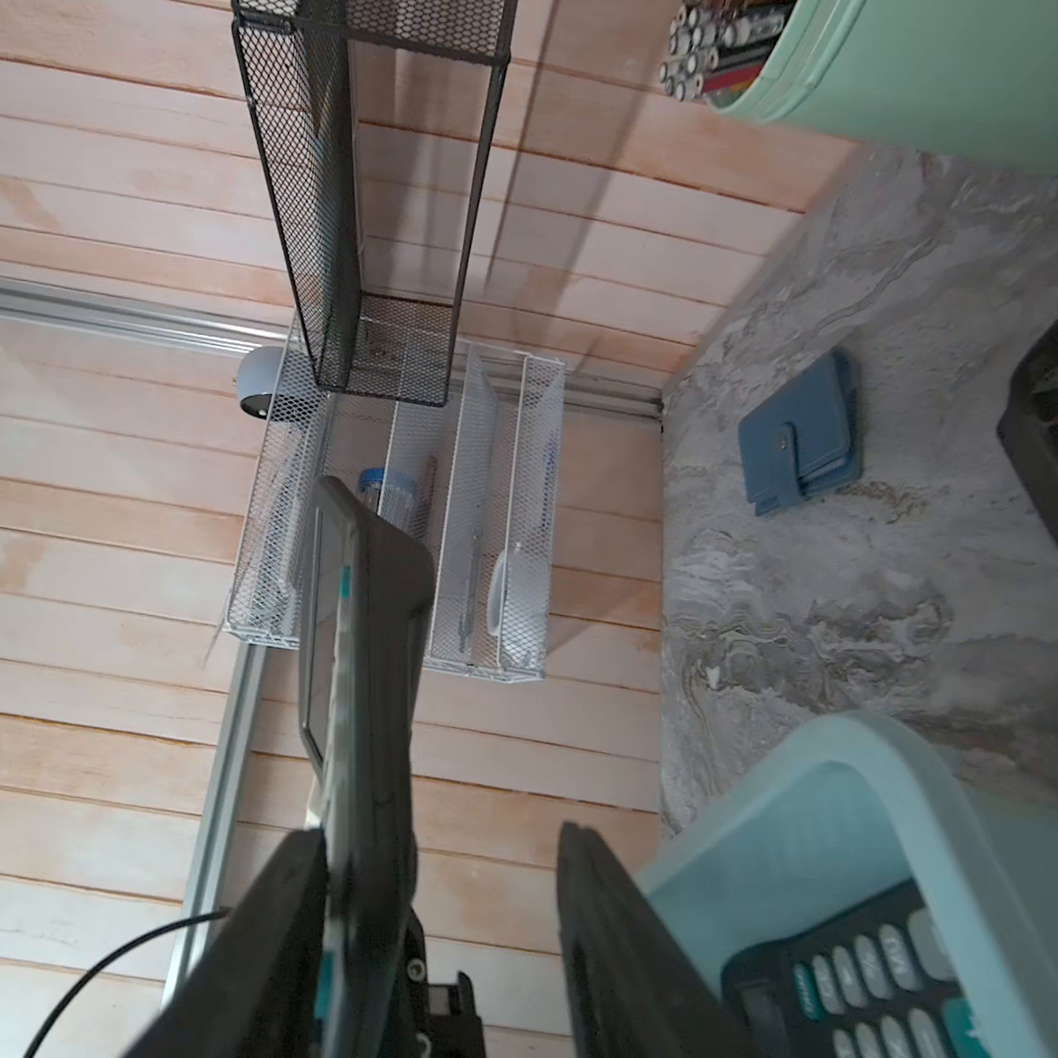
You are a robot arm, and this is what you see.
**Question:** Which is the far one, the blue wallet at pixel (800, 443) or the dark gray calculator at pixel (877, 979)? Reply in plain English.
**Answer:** The blue wallet is more distant.

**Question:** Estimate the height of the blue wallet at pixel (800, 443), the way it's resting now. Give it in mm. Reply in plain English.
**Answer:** It's 20 mm tall.

